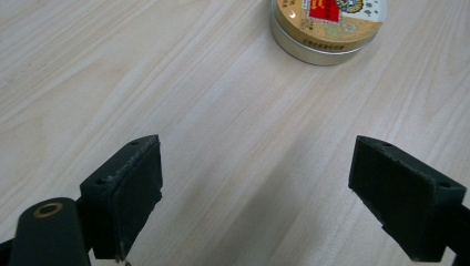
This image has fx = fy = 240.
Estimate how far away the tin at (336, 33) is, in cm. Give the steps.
True size ≈ 6.2 cm
Edge pixels: (272, 33), (376, 33)
Size in pixels = 376 − 272 = 104 px
Depth = focal length × true size ÷ size in pixels = 240 × 6.2 ÷ 104 = 14.3 cm
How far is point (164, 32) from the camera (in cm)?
16.3
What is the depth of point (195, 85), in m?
0.15
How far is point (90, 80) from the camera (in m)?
0.15
